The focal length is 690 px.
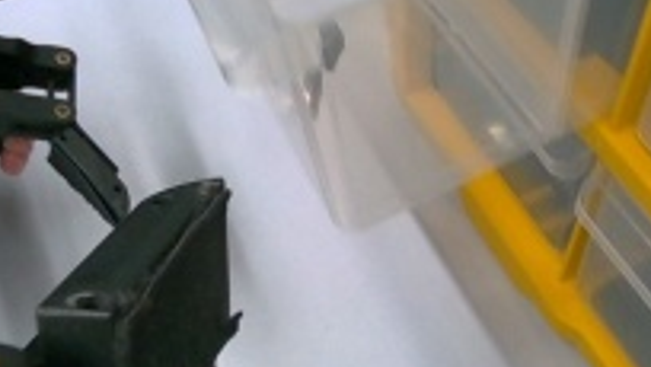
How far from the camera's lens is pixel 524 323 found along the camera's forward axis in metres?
0.294

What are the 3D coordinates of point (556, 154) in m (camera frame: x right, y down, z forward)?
(0.076, -0.009, 0.222)

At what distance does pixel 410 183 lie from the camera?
0.623 feet

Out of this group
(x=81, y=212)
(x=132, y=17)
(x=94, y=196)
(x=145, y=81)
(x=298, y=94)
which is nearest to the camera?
(x=298, y=94)

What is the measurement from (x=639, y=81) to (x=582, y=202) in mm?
47

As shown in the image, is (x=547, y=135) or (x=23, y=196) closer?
(x=547, y=135)

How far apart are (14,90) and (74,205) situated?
0.297 feet

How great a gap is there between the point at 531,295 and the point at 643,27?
14.7 centimetres

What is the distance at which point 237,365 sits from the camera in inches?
11.74

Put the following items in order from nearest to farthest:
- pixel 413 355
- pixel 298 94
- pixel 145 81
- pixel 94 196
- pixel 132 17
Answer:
pixel 298 94 → pixel 94 196 → pixel 413 355 → pixel 145 81 → pixel 132 17

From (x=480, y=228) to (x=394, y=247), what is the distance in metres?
0.041

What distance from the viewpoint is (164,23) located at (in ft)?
1.388

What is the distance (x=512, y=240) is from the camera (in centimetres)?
29.0

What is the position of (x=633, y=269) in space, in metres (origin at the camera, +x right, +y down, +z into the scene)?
(0.091, 0.025, 0.197)

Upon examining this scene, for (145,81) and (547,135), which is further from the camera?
(145,81)

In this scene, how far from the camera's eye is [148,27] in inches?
16.64

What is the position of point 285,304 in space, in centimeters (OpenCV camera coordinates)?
(-1.7, 5.4, 31.2)

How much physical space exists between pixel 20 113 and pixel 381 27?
0.556ft

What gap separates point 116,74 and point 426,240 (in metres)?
0.203

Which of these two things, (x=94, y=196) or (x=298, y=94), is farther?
(x=94, y=196)

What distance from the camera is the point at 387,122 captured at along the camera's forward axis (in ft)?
0.550

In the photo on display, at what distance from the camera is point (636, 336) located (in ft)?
0.802

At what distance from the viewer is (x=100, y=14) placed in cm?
43.2
